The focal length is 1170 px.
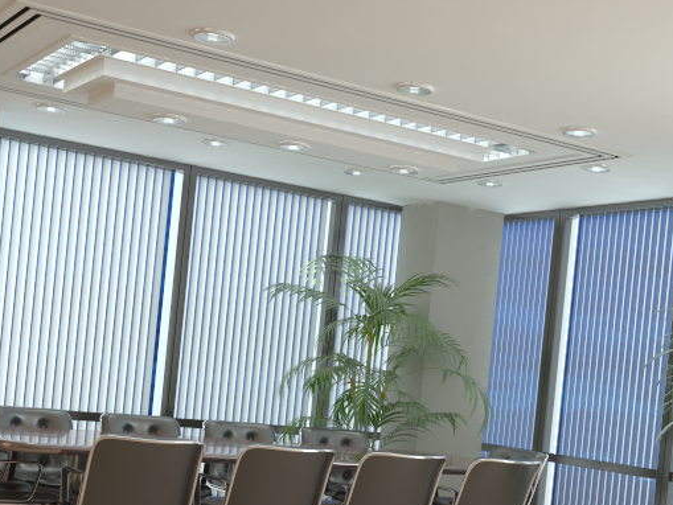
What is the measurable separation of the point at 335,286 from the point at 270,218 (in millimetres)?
912

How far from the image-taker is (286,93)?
7684 mm

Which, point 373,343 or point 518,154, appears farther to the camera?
point 373,343

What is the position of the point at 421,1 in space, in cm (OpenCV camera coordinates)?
(39, -114, 554)

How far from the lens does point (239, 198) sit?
10867mm

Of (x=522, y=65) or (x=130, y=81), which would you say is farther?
(x=130, y=81)

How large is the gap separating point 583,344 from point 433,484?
3739 mm

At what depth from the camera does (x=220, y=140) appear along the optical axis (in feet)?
30.3

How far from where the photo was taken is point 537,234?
37.5 ft

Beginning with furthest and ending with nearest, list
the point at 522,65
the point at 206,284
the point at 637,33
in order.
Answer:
the point at 206,284 → the point at 522,65 → the point at 637,33

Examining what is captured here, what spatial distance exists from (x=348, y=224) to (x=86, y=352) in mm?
2947

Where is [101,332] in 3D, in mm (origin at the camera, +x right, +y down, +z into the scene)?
(-2050, 696, 10099)

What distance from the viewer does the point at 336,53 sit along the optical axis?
21.4 feet

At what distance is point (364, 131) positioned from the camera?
806 cm

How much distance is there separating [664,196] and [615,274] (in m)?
0.95

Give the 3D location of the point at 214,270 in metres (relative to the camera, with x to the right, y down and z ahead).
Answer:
(-1.12, 0.17, 10.76)

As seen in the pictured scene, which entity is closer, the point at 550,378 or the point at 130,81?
the point at 130,81

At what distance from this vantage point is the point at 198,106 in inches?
297

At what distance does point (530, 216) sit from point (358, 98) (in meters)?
4.31

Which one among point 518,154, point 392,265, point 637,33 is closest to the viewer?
point 637,33

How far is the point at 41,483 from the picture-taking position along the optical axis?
7533 millimetres

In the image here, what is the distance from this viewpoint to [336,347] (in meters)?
11.4

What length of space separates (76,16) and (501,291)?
642 cm
